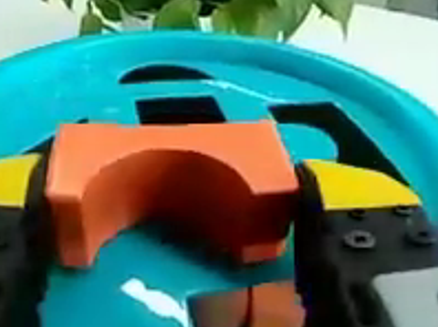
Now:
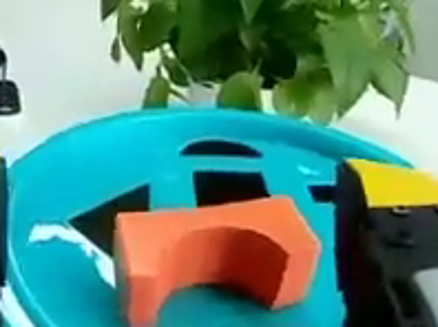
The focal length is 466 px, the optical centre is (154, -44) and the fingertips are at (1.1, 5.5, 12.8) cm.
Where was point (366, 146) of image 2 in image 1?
[323, 61]
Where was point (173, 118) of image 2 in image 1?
[108, 43]
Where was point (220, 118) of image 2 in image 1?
[160, 40]
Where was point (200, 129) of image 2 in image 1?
[139, 54]
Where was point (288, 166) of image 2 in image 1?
[242, 89]
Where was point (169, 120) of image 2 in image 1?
[103, 46]
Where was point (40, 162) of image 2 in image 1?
out of view
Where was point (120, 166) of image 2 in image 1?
[53, 99]
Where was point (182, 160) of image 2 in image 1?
[122, 89]
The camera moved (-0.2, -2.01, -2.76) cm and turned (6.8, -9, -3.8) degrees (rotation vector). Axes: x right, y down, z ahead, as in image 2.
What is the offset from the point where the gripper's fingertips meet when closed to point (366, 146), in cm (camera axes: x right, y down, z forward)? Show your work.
Same point in image 1: (323, 61)
Lens distortion: too large to triangulate
Depth: about 21.5 cm
Right of the camera: about 11.2 cm
Down from the camera: about 10.2 cm
Offset = (right, down, depth) - fingertips = (11.2, 10.2, 21.5) - (1.1, 5.5, 12.8) = (10.1, 4.7, 8.7) cm
Between the fingers? no
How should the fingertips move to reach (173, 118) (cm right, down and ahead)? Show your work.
Same point in image 1: (108, 43)
Lens distortion: too large to triangulate
Depth: about 24.4 cm
Right of the camera: about 1.0 cm
Down from the camera: about 8.9 cm
Offset = (right, down, depth) - fingertips = (1.0, 8.9, 24.4) - (1.1, 5.5, 12.8) = (-0.1, 3.4, 11.6) cm
Between the fingers? no
